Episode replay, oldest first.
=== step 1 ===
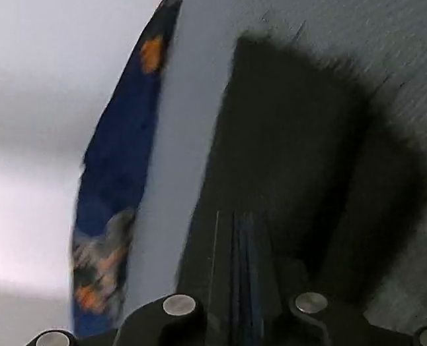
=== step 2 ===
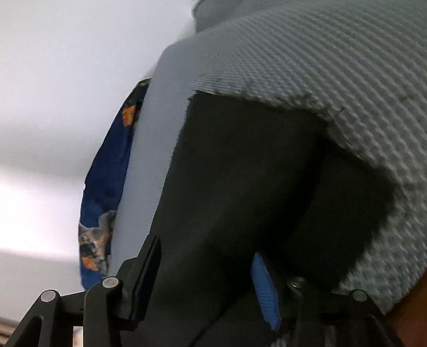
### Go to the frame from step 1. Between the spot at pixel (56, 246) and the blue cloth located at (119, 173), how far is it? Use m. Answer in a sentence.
They're about 0.331 m apart.

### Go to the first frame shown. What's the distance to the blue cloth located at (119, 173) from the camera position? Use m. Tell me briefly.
Approximately 0.772 m.

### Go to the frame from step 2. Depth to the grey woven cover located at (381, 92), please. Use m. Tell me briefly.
Depth: 0.073 m.

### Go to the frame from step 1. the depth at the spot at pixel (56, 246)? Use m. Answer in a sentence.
Its depth is about 0.949 m.

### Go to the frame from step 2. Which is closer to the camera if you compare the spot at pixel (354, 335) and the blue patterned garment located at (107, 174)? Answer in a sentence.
The spot at pixel (354, 335) is in front.

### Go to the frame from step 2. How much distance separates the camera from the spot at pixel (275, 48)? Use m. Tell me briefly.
Close to 0.146 m.

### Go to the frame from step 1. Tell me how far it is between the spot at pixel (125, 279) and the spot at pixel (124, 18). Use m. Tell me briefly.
Somewhere around 0.569 m.

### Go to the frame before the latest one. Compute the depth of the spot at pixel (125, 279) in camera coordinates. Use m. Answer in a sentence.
The depth is 0.908 m.

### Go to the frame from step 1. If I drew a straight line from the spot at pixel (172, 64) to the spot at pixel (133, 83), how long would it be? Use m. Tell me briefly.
About 0.094 m.

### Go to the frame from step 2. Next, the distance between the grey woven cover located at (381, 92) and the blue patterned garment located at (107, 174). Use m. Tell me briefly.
Around 0.681 m.

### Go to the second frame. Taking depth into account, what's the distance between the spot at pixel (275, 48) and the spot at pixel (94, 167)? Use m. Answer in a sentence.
That's roughly 0.667 m.

